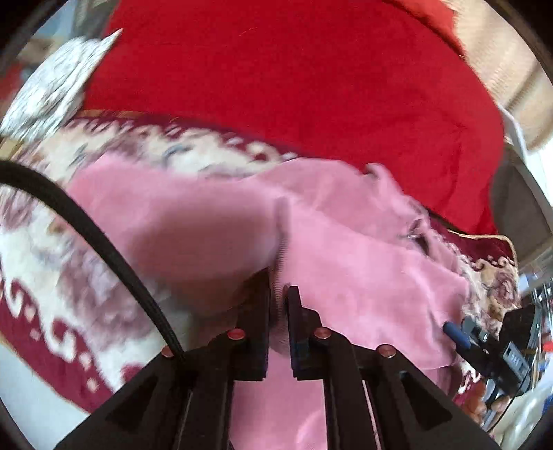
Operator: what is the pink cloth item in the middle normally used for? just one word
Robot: wearing
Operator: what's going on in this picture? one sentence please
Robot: a black gripper is reaching down over a rumpled pink garment that's lying on red and white floral fabric, with a plain red cloth item behind it.
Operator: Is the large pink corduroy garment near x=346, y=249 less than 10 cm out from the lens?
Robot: no
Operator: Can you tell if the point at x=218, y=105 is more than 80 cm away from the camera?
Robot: no
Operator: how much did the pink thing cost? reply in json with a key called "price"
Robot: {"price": "can't tell from the photo"}
